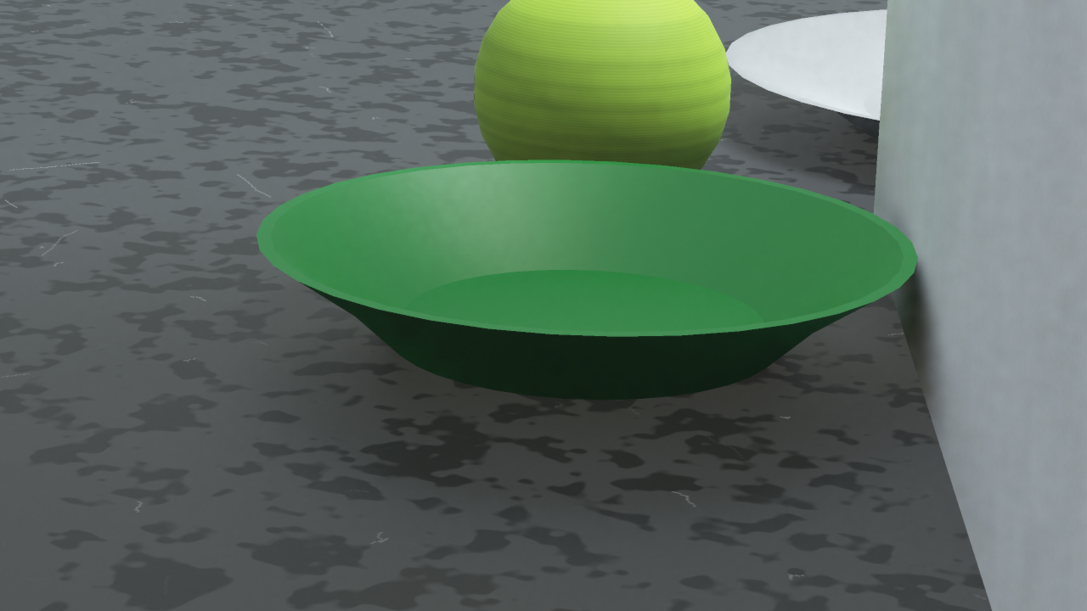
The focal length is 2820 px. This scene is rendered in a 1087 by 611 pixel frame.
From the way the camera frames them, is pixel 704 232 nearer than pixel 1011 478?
No

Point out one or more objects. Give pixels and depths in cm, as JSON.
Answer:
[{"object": "plate", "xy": [586, 271], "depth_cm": 64.8}]

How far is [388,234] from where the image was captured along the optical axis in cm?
63.9

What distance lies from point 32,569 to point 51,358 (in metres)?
0.117

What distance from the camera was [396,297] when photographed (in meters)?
0.618

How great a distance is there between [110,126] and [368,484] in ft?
0.970

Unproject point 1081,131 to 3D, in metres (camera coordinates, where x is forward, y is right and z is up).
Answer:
(0.401, 0.077, 0.025)

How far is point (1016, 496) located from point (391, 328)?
0.524 ft

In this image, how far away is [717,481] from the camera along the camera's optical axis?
0.528 metres

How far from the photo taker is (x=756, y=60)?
827 millimetres

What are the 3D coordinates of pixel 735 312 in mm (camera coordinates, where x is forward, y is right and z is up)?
(620, 42, -2)

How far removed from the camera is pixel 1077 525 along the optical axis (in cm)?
39.3

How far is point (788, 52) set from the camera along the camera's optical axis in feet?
2.787

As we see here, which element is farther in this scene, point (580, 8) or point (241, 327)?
point (580, 8)

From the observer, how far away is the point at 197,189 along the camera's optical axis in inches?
28.54

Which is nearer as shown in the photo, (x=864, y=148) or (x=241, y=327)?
(x=241, y=327)

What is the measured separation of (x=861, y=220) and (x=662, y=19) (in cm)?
9.0

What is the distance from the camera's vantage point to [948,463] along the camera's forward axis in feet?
1.763
